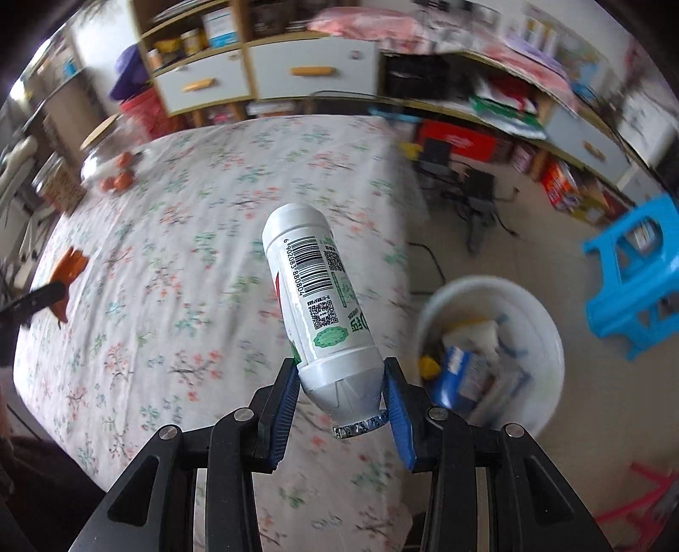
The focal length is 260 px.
Operator: Figure out whether pixel 326,193 or pixel 276,442 is nearer the camera.
Robot: Pixel 276,442.
Operator: Figure out whether the white plastic bottle seen at 316,297 or the white trash bin seen at 548,340 is nearer the camera.
Robot: The white plastic bottle.
Operator: Figure out whether pixel 482,375 or pixel 349,175 is nearer the camera.
Robot: Pixel 482,375.
